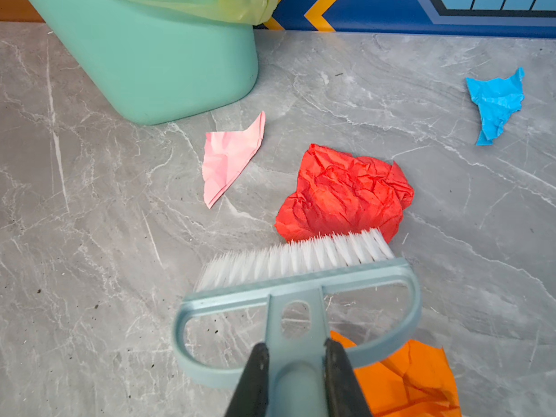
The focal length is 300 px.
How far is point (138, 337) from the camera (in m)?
0.236
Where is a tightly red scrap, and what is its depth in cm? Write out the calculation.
Location: (354, 195)
Edges: (296, 191), (402, 216)
Span in the image = sqrt((402 - 296)^2 + (216 - 191)^2) = 109 px
Real span ≈ 8.9 cm
Distance from the camera = focal length * real span / span in the image = 300 * 8.9 / 109 = 24.5 cm
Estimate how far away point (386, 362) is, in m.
0.198
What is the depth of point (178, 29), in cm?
28.2
